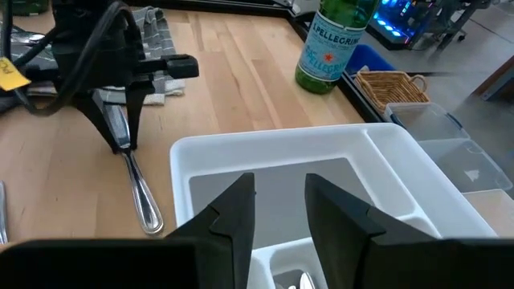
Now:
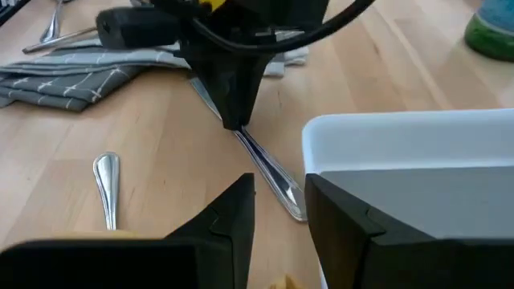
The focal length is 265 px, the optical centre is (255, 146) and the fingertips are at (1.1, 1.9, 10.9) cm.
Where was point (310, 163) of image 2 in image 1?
[177, 173]
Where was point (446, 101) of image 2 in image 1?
[279, 122]
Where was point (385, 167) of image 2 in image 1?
[235, 170]
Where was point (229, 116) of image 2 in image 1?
[114, 139]
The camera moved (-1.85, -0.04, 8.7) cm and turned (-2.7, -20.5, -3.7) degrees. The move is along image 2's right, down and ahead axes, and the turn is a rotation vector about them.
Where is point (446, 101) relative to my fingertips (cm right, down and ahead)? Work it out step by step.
Same point in image 1: (279, 122)
Lens distortion: small
Corrected for the turn = (279, 122) rotated by (2.7, 20.5, 3.7) degrees = (385, 111)
Shift in x = 385 - 446 = -61 px
Pixels from centre = 385 - 255 = 130 px
Depth = (focal length * move right - pixels from centre * move ahead) / shift = (265 * (-1.85) - 130 * 8.7) / (-61) = (-490.25 - 1131) / (-61) = -1621.25 / (-61) = 26.6 cm
Right of the camera: about 19.4 cm
Down from the camera: about -4.6 cm
From the fingertips = (right, down, depth) - fingertips = (19.4, -4.6, 26.6) - (1.1, 1.9, 10.9) = (18.3, -6.5, 15.7) cm
Would closing now pinch that exact spot? no
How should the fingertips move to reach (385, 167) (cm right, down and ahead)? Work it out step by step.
Same point in image 1: (235, 170)
Lens distortion: small
Corrected for the turn = (235, 170) rotated by (2.7, 20.5, 3.7) degrees = (331, 160)
Shift in x = 331 - 385 = -54 px
Pixels from centre = 331 - 255 = 76 px
Depth = (focal length * move right - pixels from centre * move ahead) / shift = (265 * (-1.85) - 76 * 8.7) / (-54) = (-490.25 - 661.2) / (-54) = -1151.45 / (-54) = 21.3 cm
Right of the camera = (x - centre x) * depth / focal length = (385 - 255) * 21.3 / 265 = 10.4 cm
Down from the camera = (y - centre y) * depth / focal length = (167 - 146) * 21.3 / 265 = 1.7 cm
From the fingertips = (right, down, depth) - fingertips = (10.4, 1.7, 21.3) - (1.1, 1.9, 10.9) = (9.3, -0.2, 10.4) cm
Would closing now pinch that exact spot? no
